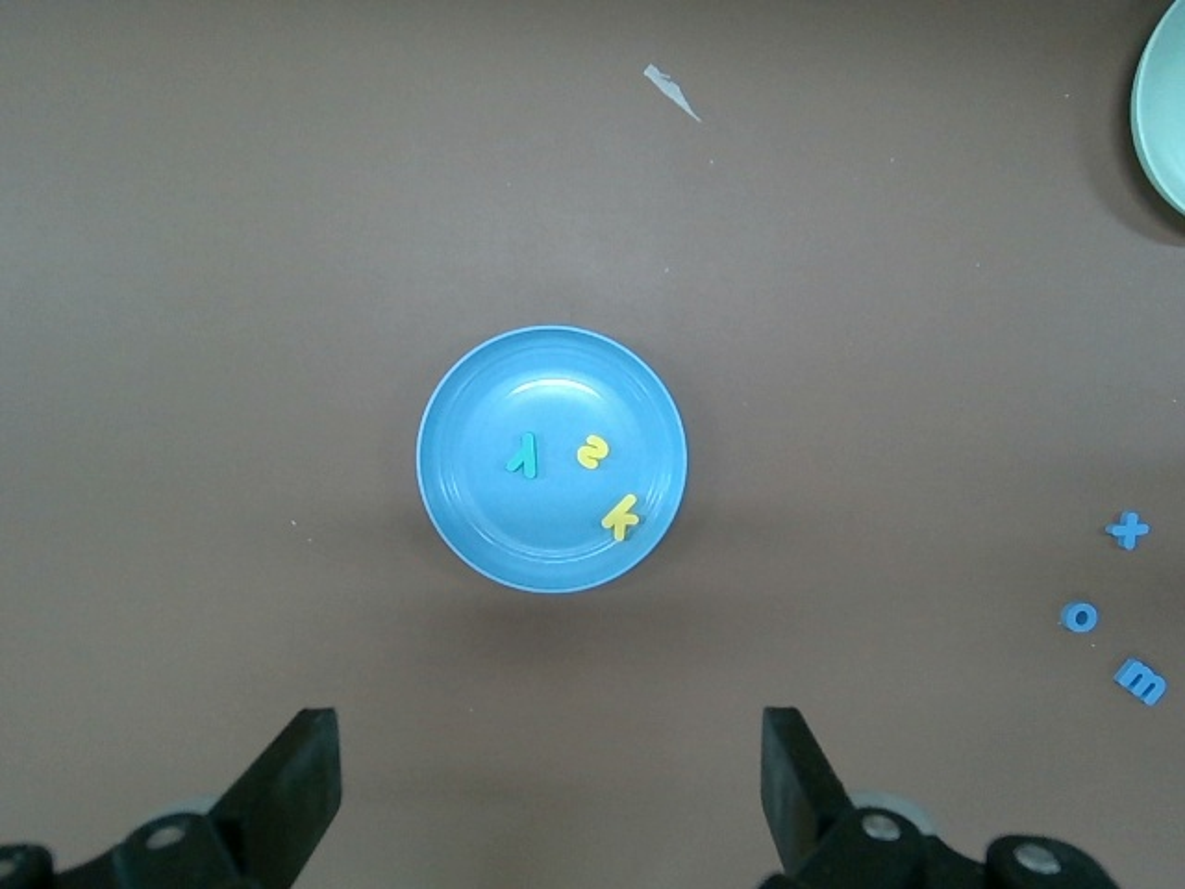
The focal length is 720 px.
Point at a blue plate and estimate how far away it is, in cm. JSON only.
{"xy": [548, 508], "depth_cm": 54.9}
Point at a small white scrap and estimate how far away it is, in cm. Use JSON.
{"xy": [652, 73], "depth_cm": 52.3}
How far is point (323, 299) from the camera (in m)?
0.535
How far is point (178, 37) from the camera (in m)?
0.512
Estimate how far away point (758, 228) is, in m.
0.537
